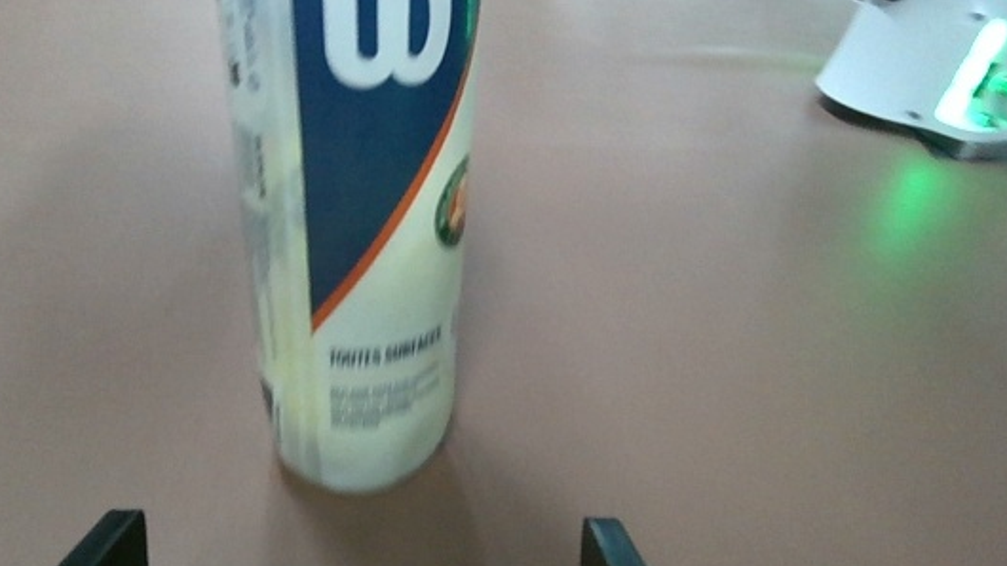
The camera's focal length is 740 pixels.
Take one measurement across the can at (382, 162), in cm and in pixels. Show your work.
Real size ≈ 6.8 cm
Edge pixels: (236, 162), (470, 162)
Size in the image = 470 − 236 = 234 px
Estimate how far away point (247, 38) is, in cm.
18.6
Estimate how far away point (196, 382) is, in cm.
32.4
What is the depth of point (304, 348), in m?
0.238
